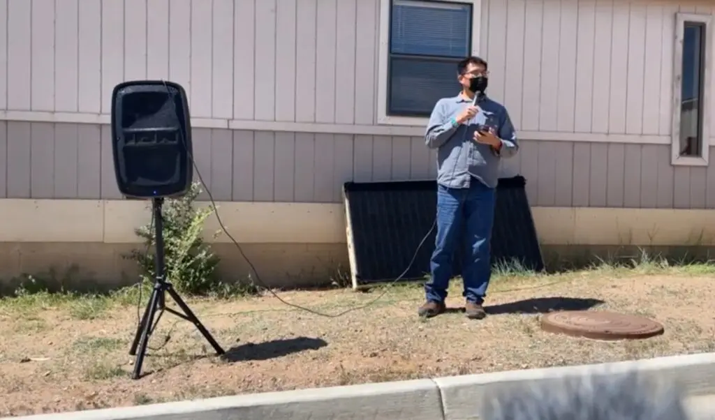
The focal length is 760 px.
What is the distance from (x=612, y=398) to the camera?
433 centimetres

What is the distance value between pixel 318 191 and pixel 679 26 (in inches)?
169

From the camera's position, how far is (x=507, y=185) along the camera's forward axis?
7.73 meters

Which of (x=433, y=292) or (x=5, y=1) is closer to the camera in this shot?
(x=433, y=292)

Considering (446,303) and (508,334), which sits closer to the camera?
(508,334)

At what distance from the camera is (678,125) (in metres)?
8.21

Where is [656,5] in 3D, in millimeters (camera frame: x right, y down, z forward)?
(3188, -2176, 8094)

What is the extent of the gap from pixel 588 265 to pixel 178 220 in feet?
13.9

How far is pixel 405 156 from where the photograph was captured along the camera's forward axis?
7.66m

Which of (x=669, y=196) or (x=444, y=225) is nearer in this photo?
(x=444, y=225)

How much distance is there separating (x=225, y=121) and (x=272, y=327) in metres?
2.43

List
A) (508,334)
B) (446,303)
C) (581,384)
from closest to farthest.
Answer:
1. (581,384)
2. (508,334)
3. (446,303)

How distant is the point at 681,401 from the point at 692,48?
514 cm

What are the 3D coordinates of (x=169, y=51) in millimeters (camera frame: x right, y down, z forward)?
(-1764, -1483, 7121)

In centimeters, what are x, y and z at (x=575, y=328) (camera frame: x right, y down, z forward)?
(147, 81, 514)

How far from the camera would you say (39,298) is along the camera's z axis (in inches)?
266

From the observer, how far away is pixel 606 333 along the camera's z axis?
5062mm

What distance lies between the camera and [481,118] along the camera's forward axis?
5473 millimetres

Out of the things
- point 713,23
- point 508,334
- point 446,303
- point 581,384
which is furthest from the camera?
point 713,23

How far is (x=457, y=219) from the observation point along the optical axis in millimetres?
5496

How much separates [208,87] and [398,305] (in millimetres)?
2791

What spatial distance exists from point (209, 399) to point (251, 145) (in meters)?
3.69

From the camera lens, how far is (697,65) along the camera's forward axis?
8297 mm
